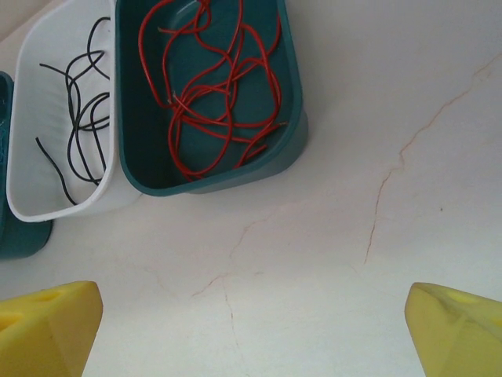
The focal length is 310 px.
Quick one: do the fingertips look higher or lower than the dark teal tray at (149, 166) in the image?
Lower
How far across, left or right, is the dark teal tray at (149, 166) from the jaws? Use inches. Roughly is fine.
Left by 4 in
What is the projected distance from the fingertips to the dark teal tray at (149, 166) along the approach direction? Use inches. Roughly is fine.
7 in
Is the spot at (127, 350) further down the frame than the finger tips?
Yes
